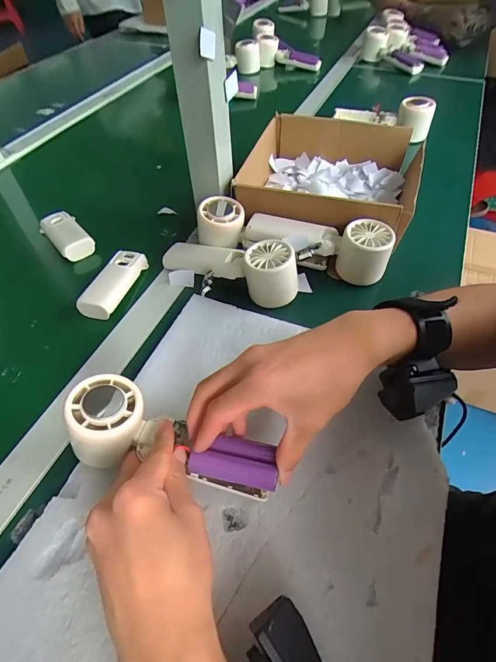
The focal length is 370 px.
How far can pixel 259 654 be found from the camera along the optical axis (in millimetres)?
204

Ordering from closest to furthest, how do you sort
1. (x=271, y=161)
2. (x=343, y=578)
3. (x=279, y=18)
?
(x=343, y=578) < (x=271, y=161) < (x=279, y=18)

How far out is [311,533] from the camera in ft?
0.89

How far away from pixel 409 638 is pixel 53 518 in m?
0.26

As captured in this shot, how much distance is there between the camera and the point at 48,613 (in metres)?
0.25

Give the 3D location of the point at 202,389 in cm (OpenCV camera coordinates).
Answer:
(-3.3, 4.3, 27.0)

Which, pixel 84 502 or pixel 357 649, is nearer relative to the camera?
pixel 357 649

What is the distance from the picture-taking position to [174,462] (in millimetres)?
261

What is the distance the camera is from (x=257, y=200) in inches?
17.42

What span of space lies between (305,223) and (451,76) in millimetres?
728

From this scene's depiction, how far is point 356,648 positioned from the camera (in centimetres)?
23.1

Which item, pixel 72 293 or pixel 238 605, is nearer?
pixel 238 605

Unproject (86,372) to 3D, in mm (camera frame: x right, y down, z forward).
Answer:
(-155, 39, 356)

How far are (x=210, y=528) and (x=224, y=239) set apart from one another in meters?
0.30

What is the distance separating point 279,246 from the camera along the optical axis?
0.39 metres

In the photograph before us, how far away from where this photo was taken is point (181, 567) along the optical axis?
0.20m

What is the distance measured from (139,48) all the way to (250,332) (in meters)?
1.19

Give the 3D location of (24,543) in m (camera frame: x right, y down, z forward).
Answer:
(-0.163, 0.155, 0.271)

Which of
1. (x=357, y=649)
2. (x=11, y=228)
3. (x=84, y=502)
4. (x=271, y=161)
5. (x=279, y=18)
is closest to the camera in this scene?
(x=357, y=649)

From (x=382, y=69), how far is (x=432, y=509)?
1010 mm

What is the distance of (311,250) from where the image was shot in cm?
41.0

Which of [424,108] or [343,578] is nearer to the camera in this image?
[343,578]

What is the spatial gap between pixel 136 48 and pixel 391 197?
1063 millimetres
